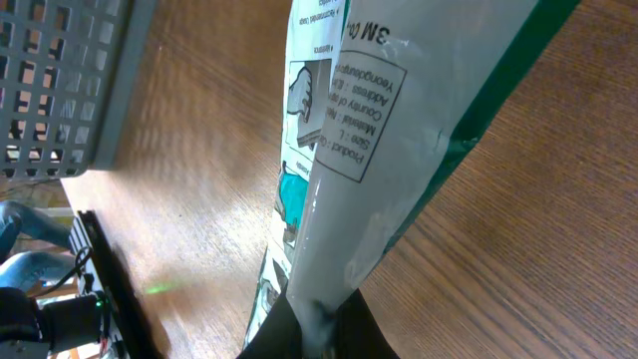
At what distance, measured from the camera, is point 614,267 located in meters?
0.149

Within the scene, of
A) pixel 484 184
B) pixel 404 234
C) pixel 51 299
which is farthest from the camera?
pixel 51 299

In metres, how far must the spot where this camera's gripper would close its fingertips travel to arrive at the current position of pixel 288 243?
0.043

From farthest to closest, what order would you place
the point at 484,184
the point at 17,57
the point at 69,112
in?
the point at 69,112, the point at 17,57, the point at 484,184

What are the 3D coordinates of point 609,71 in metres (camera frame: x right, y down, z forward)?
(0.141, -0.052, 0.155)

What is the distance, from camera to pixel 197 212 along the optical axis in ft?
1.181

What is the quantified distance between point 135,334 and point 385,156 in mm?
479

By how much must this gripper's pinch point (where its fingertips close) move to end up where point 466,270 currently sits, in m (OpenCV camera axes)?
(0.088, 0.019, 0.094)

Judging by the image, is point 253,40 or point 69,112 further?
point 69,112

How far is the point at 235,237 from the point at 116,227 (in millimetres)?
290

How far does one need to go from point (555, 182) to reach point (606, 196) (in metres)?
0.021

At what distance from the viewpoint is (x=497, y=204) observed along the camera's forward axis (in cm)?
18.0

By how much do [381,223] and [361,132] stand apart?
0.020 m

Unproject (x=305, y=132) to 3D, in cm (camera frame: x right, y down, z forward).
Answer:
(-0.4, -1.7, 11.6)

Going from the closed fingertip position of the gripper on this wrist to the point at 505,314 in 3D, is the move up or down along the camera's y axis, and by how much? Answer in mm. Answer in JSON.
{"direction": "down", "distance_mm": 39}

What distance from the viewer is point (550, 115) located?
0.550 ft

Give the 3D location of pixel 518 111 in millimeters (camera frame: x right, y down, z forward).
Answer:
(111, -37, 176)

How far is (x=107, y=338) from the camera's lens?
0.422 m

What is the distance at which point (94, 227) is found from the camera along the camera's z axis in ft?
1.763

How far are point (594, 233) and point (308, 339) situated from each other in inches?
6.29

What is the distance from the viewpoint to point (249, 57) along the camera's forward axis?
1.046 ft

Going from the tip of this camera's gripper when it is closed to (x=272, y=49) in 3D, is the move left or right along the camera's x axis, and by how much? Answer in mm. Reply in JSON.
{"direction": "left", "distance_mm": 40}

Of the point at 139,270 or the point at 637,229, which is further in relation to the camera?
the point at 139,270

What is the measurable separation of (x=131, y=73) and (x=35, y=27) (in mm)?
116

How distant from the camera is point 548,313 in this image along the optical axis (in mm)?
163

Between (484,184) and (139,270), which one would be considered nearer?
(484,184)

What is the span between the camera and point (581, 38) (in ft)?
0.530
